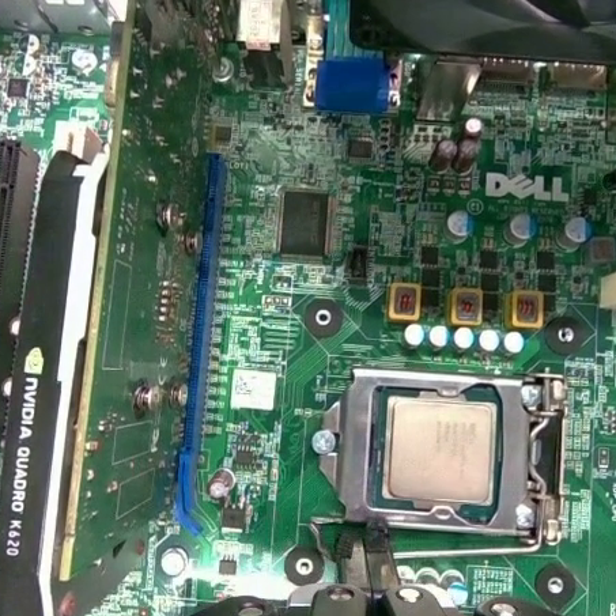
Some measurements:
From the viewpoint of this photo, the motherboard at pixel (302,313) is 16.8 centimetres away.
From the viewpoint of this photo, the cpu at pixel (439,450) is 15.8 centimetres away.
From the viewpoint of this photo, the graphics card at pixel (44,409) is 9.5 centimetres away.
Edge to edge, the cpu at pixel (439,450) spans 3.2 centimetres.
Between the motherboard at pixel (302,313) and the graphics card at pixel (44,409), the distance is 8.6 centimetres.
